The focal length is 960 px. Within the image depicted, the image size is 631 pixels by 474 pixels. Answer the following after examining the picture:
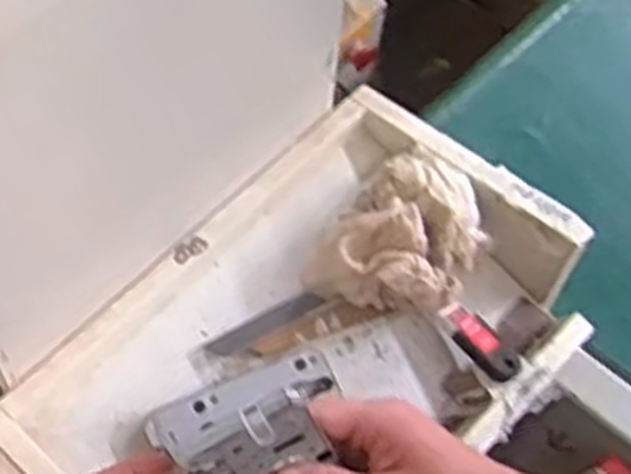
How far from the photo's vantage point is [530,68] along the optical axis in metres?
1.15

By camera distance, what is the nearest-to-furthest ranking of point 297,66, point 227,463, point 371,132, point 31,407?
point 227,463 → point 31,407 → point 297,66 → point 371,132

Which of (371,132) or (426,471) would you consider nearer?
(426,471)

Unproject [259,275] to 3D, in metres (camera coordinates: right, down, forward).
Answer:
(-0.045, 0.029, 0.731)

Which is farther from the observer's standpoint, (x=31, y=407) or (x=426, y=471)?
(x=31, y=407)

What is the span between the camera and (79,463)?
2.092 ft

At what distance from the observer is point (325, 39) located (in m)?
0.70

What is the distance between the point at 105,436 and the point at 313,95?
11.56 inches

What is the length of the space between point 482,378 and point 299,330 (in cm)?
13.7

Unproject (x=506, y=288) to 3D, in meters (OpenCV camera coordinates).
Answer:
(0.145, 0.041, 0.806)

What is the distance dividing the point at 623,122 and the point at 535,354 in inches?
18.94

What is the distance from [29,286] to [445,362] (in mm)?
330

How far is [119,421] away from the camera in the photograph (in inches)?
25.87

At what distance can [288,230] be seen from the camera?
753 mm

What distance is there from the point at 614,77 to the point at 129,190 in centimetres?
74.1

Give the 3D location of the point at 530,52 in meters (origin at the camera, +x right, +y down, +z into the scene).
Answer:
(0.233, -0.208, 1.162)

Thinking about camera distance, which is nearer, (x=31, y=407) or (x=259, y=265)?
(x=31, y=407)

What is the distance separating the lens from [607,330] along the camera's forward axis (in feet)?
3.26

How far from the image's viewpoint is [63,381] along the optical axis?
0.64 meters

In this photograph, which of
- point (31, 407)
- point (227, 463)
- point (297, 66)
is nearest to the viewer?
point (227, 463)

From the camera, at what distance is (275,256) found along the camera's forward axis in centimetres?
74.1

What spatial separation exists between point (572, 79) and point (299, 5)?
0.59 metres

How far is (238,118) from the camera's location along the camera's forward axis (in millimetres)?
669
